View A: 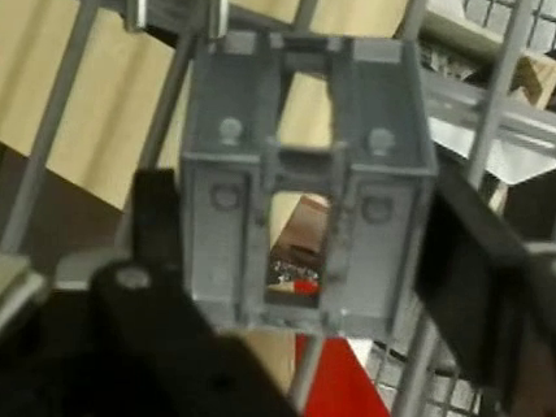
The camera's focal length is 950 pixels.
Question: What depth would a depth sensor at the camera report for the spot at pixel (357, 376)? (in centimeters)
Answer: 36.9 cm

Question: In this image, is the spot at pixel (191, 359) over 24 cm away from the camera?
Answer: no

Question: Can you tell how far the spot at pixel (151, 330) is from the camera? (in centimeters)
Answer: 10.9 cm

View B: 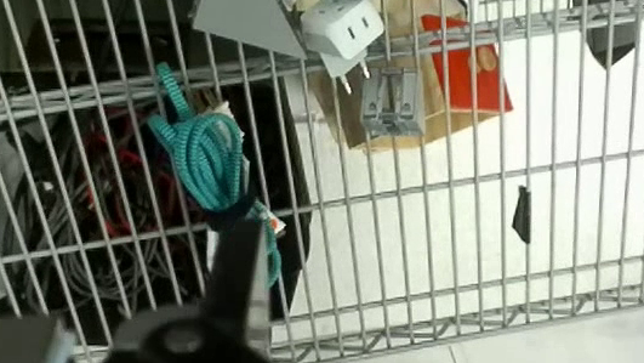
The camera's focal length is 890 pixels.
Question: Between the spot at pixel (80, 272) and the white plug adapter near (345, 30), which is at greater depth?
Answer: the spot at pixel (80, 272)

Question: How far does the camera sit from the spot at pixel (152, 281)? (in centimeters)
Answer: 72.8 cm

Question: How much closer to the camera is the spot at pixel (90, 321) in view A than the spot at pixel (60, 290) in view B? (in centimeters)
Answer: 61.7 cm

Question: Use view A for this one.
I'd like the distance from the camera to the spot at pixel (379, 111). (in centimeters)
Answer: 17.5 cm

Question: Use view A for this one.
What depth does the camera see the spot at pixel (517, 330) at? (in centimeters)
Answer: 13.5 cm

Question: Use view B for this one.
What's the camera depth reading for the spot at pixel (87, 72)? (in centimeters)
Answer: 63.2 cm

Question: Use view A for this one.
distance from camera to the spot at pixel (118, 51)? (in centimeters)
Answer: 39.0 cm

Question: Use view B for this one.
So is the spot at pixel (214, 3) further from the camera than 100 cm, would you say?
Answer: no

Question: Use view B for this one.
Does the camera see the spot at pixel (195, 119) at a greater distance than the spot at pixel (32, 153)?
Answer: no

